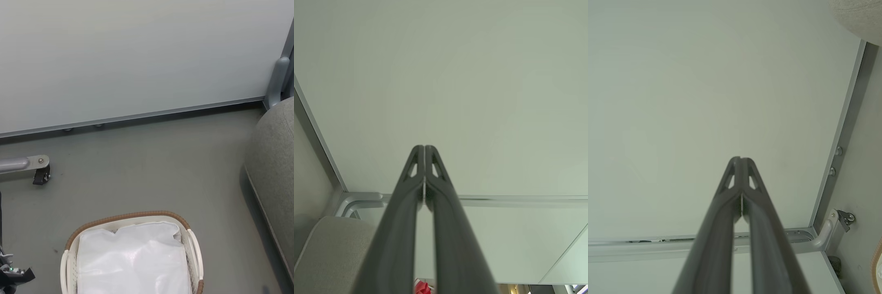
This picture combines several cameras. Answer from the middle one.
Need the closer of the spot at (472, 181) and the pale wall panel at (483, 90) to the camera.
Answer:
The pale wall panel at (483, 90), I think.
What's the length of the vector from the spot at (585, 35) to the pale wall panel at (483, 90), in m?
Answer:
Roughly 0.258 meters in a straight line.
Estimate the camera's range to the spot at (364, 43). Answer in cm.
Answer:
Roughly 48.4 centimeters.
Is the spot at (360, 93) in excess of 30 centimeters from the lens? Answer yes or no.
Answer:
Yes.
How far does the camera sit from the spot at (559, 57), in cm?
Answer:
About 51.1 centimeters.
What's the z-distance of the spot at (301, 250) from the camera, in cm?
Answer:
Its depth is about 54.2 centimeters.
